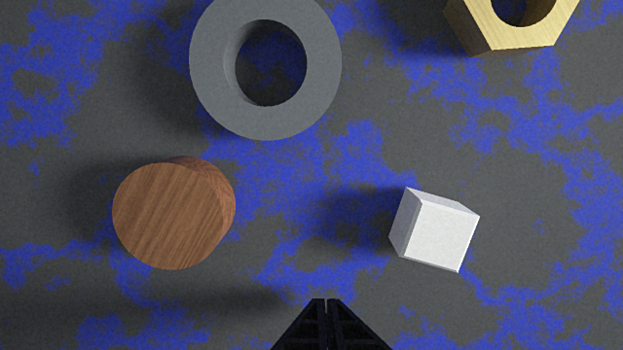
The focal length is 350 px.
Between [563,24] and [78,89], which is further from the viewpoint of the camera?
[78,89]

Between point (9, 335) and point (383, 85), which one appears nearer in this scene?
point (383, 85)

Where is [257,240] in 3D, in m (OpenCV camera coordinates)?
(-0.026, 0.031, 0.167)

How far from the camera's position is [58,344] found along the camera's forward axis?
0.179 meters

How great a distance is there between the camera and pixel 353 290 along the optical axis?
0.171 meters

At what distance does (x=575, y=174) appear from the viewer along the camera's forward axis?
0.158 meters

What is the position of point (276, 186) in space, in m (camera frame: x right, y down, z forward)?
(-0.016, 0.005, 0.162)

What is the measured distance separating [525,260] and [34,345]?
246mm

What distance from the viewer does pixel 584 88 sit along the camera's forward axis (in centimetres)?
15.2

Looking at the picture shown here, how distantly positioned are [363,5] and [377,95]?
0.123 ft

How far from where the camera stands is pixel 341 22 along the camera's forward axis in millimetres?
149

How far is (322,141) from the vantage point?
158 mm

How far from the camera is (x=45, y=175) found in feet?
0.536

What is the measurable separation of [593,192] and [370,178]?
0.101m

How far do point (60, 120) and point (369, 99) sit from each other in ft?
0.453

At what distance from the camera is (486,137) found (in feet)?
0.513
